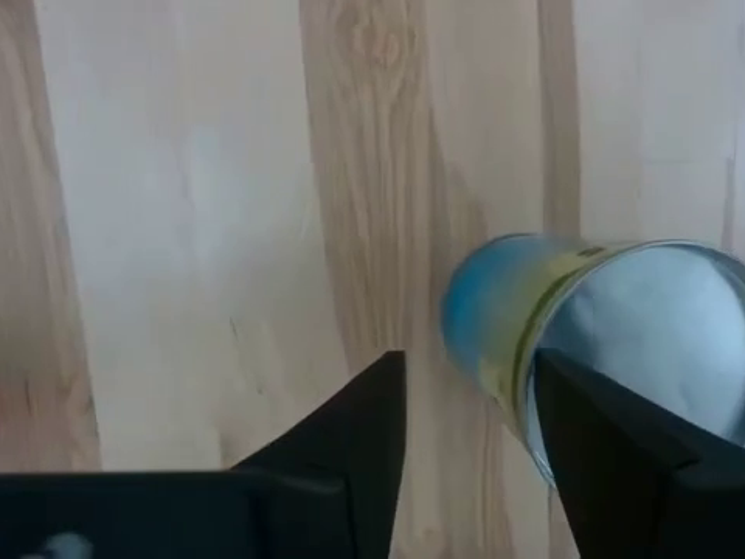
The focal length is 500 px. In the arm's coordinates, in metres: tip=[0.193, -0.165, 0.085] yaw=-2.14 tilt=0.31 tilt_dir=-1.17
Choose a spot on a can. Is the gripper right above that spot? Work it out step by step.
Can: pixel (537, 294)
Where the gripper would land: (407, 310)
Error right in the image ≈ 0.017 m
Error up in the image ≈ 0.017 m
Image right, in the arm's axes = (cos(yaw), sin(yaw)) = (cos(-2.14), sin(-2.14)) = (-0.539, -0.842)
Image up, in the arm's axes = (-sin(yaw), cos(yaw)) = (0.842, -0.539)
Move = error right × image right + error up × image up = 0.017 × (-0.539, -0.842) + 0.017 × (0.842, -0.539) = (0.005, -0.023) m
Goal = tip + move = (0.193, -0.165) + (0.005, -0.023) = (0.198, -0.188) m
Length of the move = √(0.005² + (-0.023)²) = 0.024 m
Lined up (within 0.02 m)? 0.024 ≥ 0.02, so no
